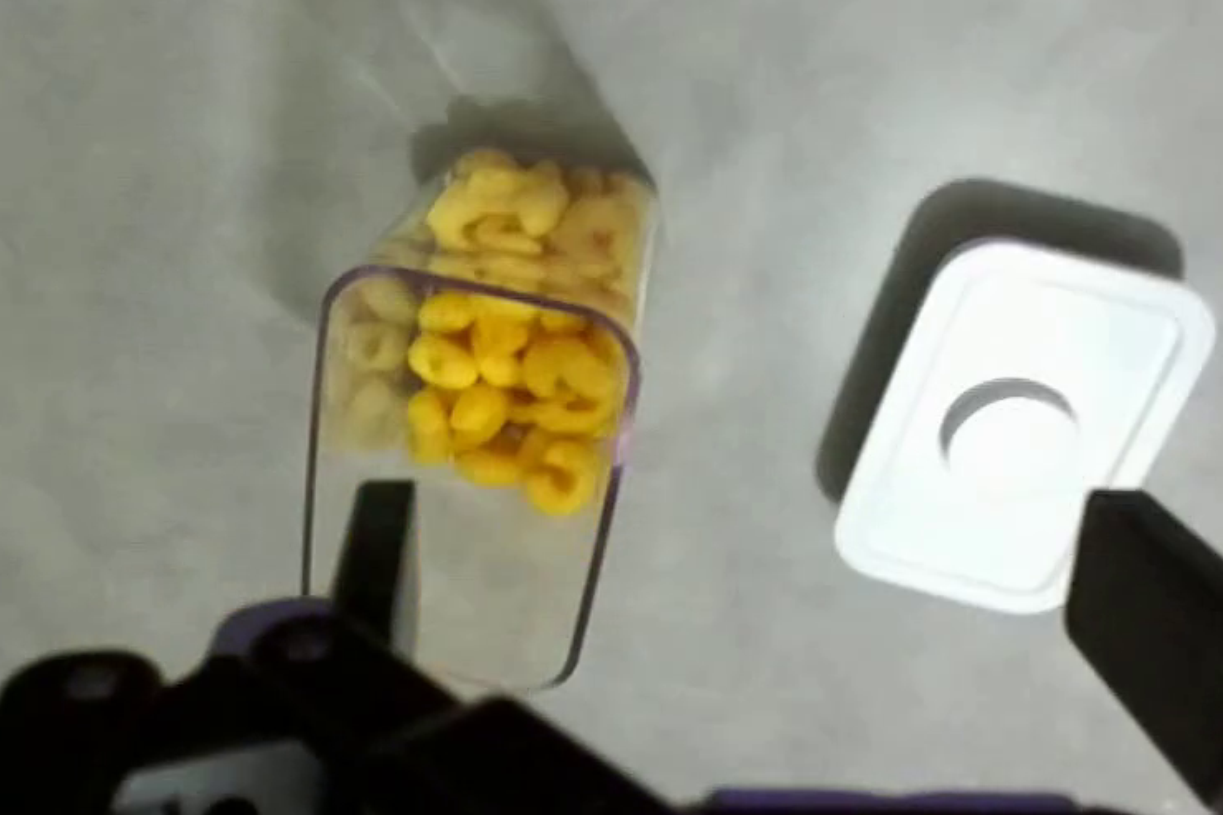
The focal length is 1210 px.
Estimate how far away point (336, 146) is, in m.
0.52
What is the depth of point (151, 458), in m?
0.62
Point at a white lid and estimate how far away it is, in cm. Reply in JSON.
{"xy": [1060, 339], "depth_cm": 46.6}
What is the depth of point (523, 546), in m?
0.60
